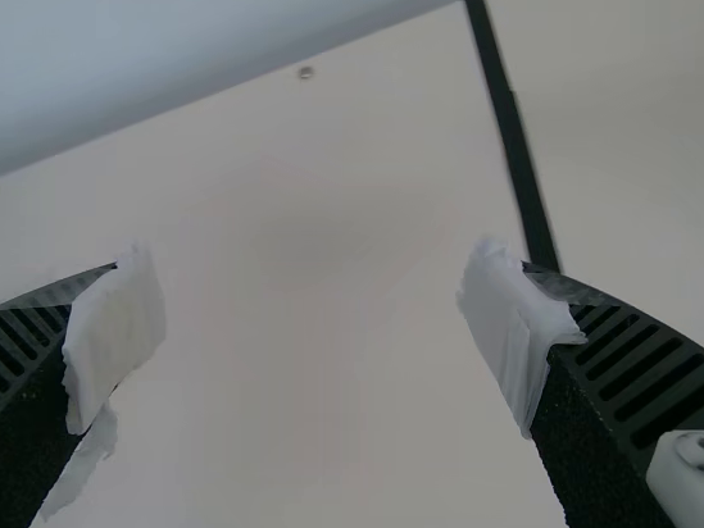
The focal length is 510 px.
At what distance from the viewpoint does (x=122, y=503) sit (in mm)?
412

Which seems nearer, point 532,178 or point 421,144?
point 532,178

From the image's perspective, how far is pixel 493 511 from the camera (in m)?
0.318

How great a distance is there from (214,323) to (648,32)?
0.416m

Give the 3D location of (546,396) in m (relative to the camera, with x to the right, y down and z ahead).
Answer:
(0.035, 0.024, 0.090)

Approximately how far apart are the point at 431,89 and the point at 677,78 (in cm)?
18.2

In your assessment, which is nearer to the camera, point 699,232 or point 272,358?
point 699,232

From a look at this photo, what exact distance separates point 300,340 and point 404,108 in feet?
0.714

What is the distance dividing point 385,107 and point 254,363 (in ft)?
0.815

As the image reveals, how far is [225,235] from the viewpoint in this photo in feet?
1.526

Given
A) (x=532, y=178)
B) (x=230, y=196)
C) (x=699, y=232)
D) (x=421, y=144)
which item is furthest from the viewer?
(x=230, y=196)

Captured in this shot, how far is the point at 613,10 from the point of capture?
0.402 metres

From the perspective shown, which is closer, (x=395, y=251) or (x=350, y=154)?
(x=395, y=251)

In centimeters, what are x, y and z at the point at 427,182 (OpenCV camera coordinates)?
(6.1, -6.5, 41.0)

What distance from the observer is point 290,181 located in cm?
45.8

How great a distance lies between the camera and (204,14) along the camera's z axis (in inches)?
19.95

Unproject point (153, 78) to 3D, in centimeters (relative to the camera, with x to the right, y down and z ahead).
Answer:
(-22.7, -21.2, 57.4)

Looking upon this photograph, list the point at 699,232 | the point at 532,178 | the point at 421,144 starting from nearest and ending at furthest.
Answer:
the point at 699,232 < the point at 532,178 < the point at 421,144

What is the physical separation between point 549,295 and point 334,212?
343 mm

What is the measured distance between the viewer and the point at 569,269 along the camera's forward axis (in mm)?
350

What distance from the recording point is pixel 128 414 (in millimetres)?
439

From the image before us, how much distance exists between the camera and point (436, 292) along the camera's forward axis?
0.378 m

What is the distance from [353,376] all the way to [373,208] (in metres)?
0.138
